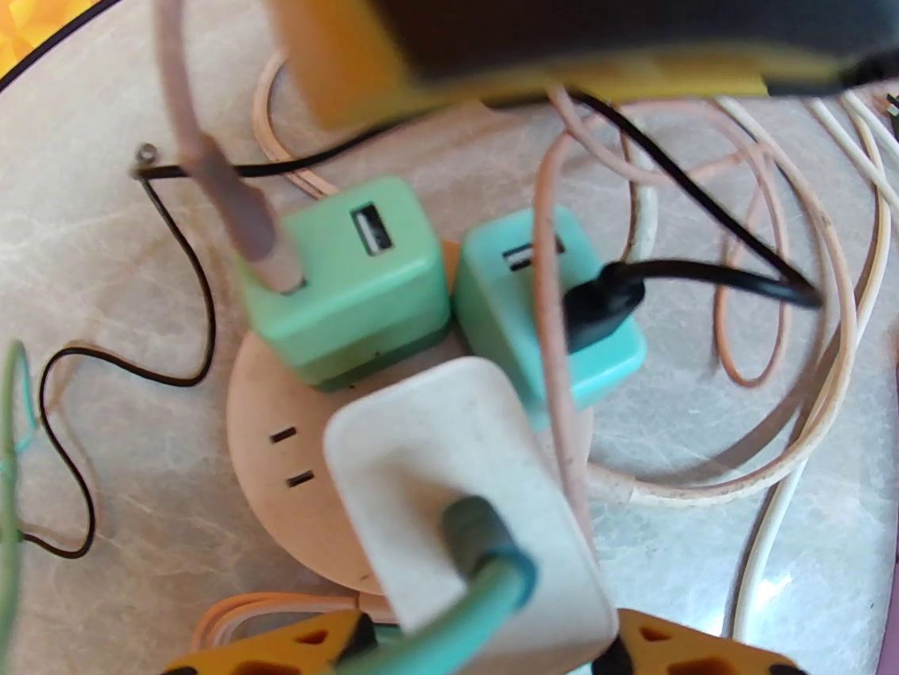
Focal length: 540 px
### In a copy of this image mirrored top-to-bottom, is the white plug at x=453, y=491 to the left or right of the round socket at x=279, y=443?
1) right
2) left
1)

### Seen from the camera, which direction should I sweep my arm to get from the round socket at x=279, y=443 over to the white plug at x=453, y=491: right or left?
1) right
2) left
1)

